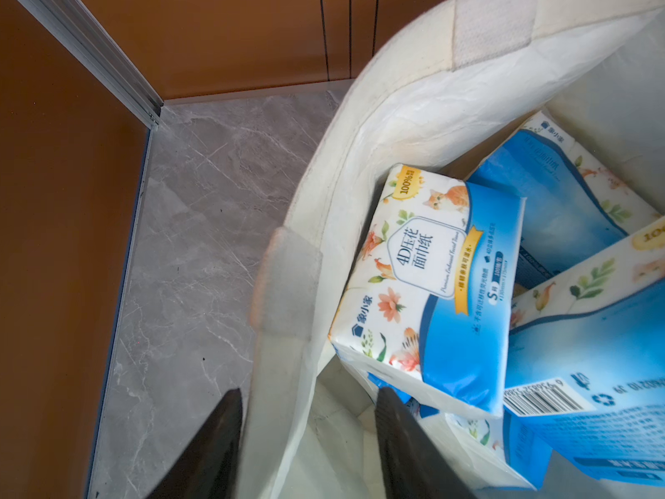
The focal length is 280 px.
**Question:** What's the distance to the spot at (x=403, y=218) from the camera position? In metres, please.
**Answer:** 0.187 metres

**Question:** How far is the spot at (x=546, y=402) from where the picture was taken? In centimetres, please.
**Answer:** 15.9 centimetres

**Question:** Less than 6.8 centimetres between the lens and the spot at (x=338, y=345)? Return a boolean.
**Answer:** False

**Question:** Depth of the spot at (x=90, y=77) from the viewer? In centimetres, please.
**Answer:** 38.7 centimetres

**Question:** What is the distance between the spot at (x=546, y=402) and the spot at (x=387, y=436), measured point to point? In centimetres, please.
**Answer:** 12.6 centimetres

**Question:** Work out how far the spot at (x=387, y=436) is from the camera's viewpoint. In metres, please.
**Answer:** 0.084 metres

